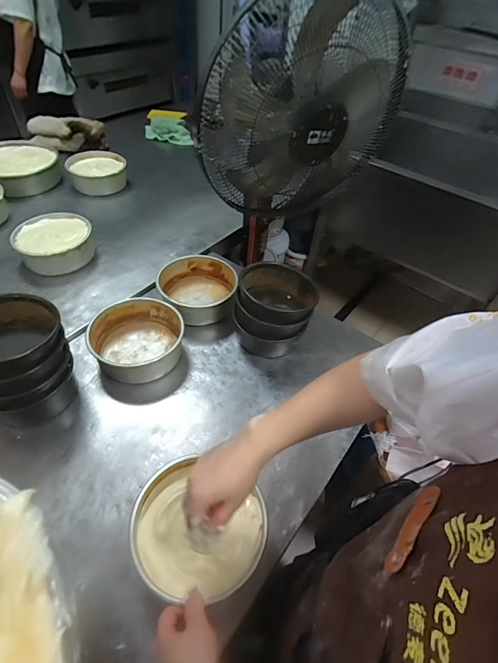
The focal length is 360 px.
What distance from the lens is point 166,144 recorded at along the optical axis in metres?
1.505

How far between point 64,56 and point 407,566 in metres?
2.563

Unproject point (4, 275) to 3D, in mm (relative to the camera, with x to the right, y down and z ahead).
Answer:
(-617, -142, 901)

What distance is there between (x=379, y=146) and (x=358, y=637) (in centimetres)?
175.5

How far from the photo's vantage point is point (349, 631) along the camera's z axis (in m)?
0.262

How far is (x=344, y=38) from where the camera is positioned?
2.110 ft

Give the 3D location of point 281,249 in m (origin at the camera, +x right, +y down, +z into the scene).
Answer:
(0.161, -0.407, 1.773)

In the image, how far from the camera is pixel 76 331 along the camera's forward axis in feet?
2.542

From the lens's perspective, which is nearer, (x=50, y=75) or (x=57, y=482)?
(x=57, y=482)

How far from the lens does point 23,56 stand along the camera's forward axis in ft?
5.859

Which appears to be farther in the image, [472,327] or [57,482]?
[57,482]

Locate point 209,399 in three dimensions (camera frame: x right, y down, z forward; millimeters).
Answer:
(-79, 136, 710)

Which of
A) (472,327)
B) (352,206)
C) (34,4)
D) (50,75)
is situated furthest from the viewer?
(50,75)

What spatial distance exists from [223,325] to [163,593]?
1.765ft

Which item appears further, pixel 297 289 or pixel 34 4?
pixel 34 4

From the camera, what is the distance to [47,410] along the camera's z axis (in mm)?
675

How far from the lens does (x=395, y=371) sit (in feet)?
1.137

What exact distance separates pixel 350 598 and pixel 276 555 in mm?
292

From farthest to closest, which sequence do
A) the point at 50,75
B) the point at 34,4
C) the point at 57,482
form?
the point at 50,75 → the point at 34,4 → the point at 57,482

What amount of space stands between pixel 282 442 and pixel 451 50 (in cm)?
245.3

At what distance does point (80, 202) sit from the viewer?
3.621ft

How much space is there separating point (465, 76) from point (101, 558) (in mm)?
2579

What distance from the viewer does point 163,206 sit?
114.1 centimetres
